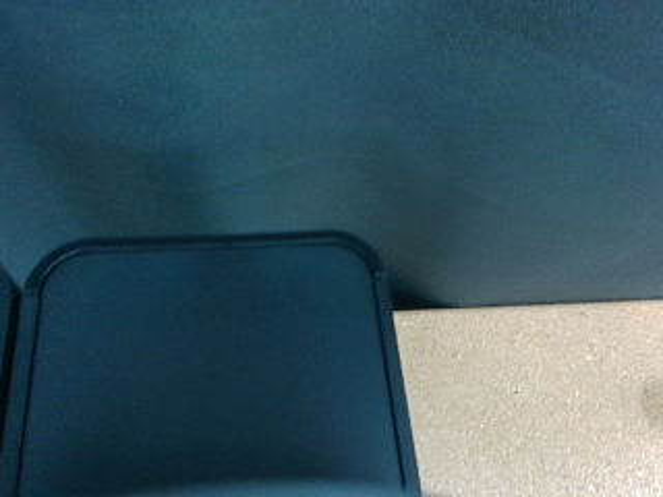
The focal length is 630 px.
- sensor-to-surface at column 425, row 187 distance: 16 in
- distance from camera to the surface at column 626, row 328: 23 in
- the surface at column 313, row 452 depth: 8 in
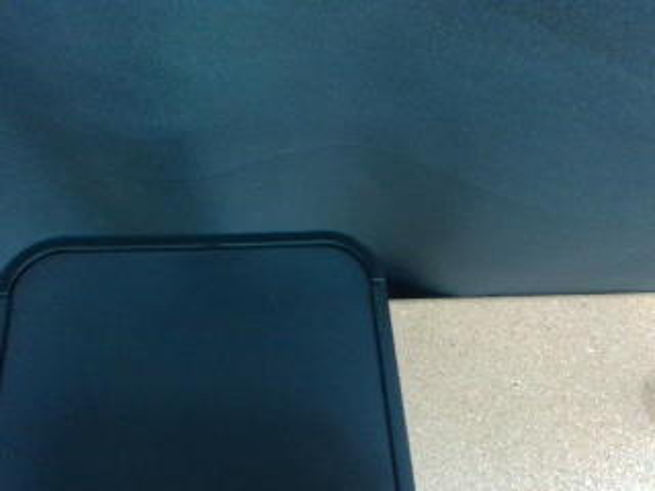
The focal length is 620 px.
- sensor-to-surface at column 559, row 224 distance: 15 in
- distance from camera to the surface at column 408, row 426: 19 in
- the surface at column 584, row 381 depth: 21 in
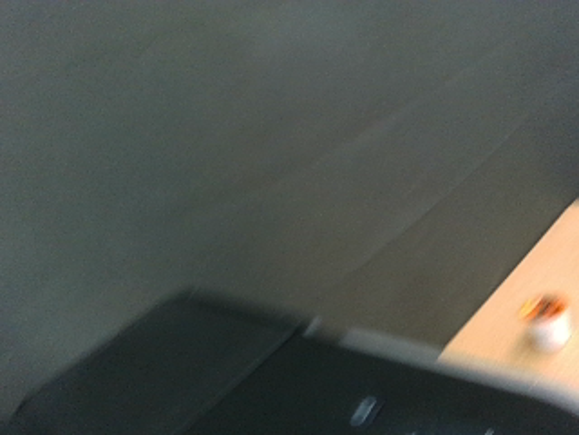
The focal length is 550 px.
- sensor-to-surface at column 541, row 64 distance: 29 in
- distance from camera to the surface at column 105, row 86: 15 in
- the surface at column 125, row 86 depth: 16 in
